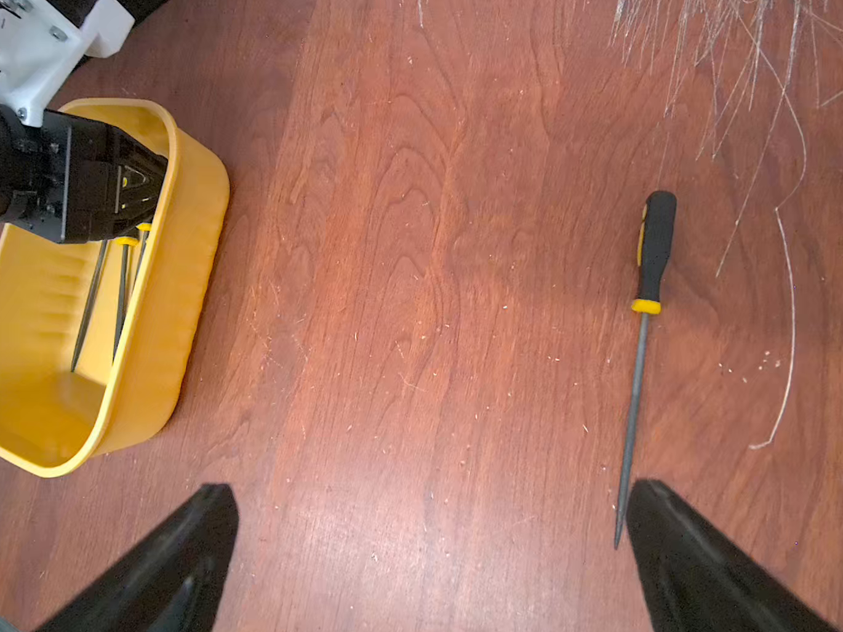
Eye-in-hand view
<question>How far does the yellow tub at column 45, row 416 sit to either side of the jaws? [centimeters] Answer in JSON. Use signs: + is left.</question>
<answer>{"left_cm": 30.9}</answer>
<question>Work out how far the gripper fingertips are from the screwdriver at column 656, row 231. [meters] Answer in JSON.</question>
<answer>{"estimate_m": 0.181}</answer>
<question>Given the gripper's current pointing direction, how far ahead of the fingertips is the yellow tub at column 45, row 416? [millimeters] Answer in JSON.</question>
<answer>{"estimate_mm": 180}</answer>
